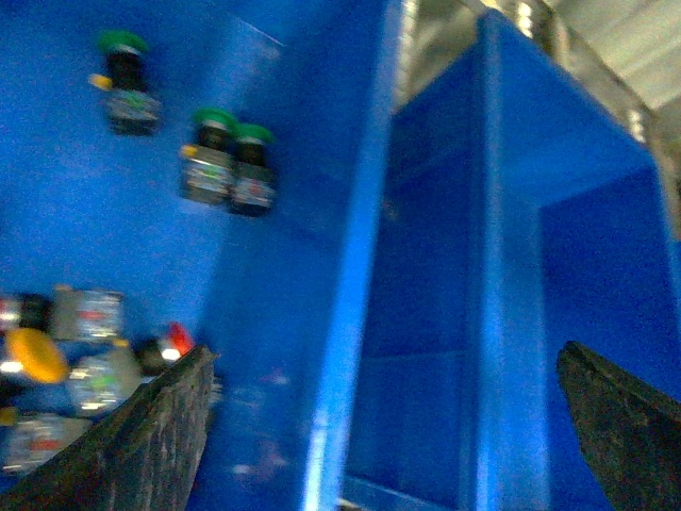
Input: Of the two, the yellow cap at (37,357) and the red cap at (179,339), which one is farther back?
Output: The red cap
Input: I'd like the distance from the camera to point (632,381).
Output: About 8.0 cm
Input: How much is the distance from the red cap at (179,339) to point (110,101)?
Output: About 18.5 cm
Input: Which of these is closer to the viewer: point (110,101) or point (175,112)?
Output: Point (110,101)
